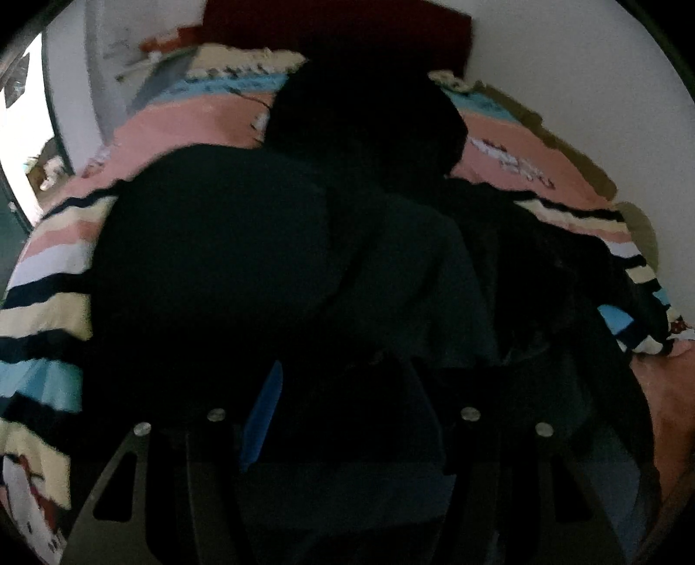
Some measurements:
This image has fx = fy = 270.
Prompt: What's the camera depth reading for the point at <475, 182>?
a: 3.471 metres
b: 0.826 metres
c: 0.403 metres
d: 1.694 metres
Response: c: 0.403 metres

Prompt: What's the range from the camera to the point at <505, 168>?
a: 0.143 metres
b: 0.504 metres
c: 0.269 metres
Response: b: 0.504 metres

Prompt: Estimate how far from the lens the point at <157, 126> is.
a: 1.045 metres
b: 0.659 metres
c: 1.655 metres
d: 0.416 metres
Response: d: 0.416 metres

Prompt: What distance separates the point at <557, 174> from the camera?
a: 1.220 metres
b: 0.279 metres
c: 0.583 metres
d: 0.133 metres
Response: c: 0.583 metres

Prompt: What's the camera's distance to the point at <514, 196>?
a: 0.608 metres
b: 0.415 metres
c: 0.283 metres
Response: b: 0.415 metres

